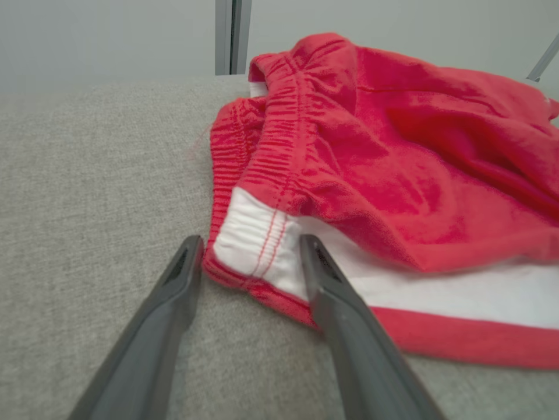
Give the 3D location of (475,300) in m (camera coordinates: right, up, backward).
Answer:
(0.071, -0.033, -0.105)

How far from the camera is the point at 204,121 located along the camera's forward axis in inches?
7.11

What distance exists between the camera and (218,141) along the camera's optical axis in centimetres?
13.1

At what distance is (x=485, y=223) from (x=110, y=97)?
0.242m

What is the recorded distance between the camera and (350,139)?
0.128 m

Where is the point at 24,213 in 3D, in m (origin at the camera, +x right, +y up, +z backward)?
(-0.105, -0.001, -0.107)

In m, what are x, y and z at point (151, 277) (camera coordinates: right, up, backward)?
(-0.045, -0.024, -0.097)

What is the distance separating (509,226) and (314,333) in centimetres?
11.9

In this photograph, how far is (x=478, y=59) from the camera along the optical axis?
0.810m

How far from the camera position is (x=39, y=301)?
84 millimetres

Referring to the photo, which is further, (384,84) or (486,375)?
(384,84)

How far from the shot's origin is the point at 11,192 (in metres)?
0.114

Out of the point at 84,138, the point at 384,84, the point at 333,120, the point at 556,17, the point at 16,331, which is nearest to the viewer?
the point at 16,331

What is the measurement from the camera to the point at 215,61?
0.523 m

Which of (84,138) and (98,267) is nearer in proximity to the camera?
(98,267)

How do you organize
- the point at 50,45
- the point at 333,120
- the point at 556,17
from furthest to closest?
the point at 556,17 → the point at 50,45 → the point at 333,120

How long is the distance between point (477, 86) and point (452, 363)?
6.20 inches

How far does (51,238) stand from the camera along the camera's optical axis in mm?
101

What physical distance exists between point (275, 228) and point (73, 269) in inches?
2.86

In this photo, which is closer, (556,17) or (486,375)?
(486,375)

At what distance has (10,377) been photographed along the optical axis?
0.069m

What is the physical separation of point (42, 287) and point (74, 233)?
0.024 metres

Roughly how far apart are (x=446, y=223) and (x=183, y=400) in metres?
0.130
